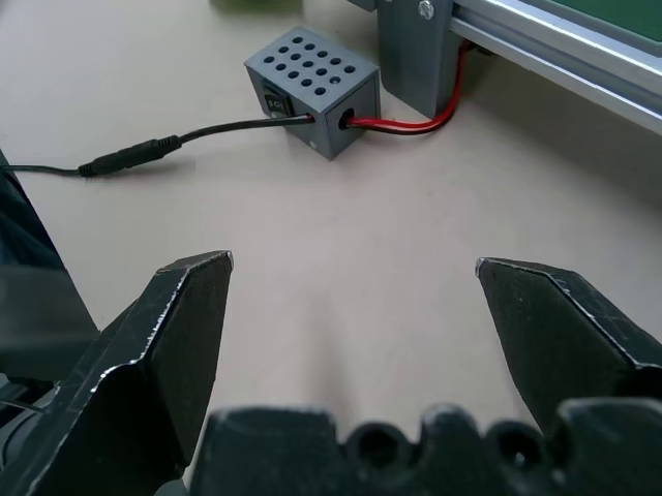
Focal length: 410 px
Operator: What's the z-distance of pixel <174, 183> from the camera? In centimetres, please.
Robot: Somewhere near 21.9 centimetres.
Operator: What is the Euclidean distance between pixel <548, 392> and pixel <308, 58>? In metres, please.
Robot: Somewhere around 0.186 metres.
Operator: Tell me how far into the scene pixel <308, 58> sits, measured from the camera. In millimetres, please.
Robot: About 206 millimetres from the camera.
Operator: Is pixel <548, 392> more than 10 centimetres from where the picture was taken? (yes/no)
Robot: No.
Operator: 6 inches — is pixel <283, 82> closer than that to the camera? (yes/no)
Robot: No.
